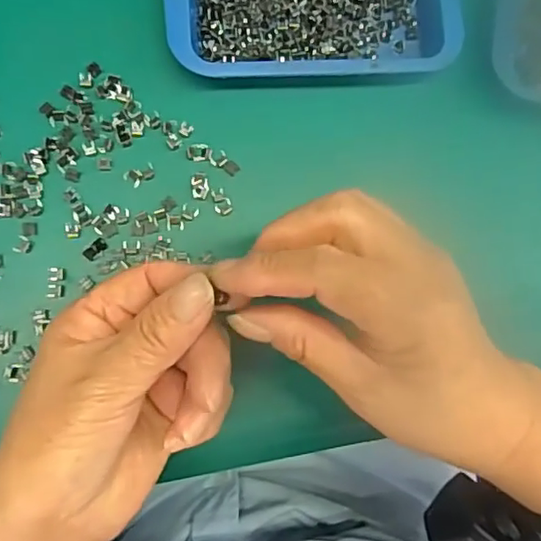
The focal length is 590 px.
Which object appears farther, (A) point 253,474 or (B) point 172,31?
(A) point 253,474

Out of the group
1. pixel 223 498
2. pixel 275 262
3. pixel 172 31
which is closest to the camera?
pixel 275 262

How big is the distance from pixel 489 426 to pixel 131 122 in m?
0.22

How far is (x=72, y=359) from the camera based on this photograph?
0.22 metres

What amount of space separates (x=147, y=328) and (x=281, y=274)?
0.179 ft

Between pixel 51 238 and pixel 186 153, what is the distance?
0.08 m

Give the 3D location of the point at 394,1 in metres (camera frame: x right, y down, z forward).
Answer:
(0.070, -0.154, 0.324)

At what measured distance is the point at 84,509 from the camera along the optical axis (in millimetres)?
223

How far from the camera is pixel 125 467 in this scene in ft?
0.79

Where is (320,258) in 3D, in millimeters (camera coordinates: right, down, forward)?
(17, -5, 203)

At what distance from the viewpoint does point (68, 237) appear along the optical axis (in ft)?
0.98

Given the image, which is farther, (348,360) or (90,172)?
(90,172)

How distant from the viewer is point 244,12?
1.021ft

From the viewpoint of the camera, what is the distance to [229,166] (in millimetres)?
311

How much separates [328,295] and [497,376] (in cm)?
8.1

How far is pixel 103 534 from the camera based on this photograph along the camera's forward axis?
23.4cm

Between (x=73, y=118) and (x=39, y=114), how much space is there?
0.056ft

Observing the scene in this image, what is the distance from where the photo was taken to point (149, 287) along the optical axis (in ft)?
0.78

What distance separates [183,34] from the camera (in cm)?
29.2

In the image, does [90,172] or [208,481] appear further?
[208,481]

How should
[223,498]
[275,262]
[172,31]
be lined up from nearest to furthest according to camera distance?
[275,262]
[172,31]
[223,498]

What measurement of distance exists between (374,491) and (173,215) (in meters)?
0.23

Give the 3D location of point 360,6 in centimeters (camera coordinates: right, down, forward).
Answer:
(5.0, -14.8, 31.9)
